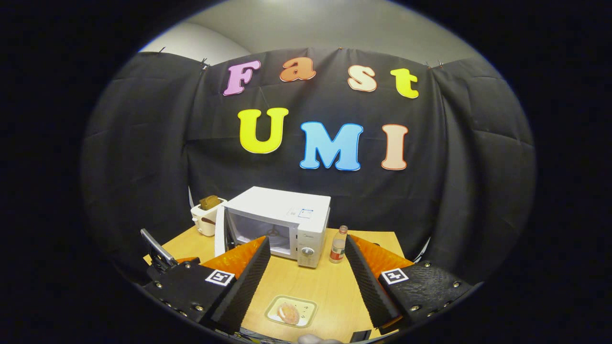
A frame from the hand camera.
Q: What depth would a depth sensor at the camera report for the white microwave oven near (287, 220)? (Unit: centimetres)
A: Approximately 49.5 centimetres.
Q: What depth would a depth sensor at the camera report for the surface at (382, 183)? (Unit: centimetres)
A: Approximately 81.3 centimetres.
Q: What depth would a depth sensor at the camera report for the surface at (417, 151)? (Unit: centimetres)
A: Approximately 73.2 centimetres.
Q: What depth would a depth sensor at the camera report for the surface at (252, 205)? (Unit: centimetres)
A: Approximately 57.7 centimetres.
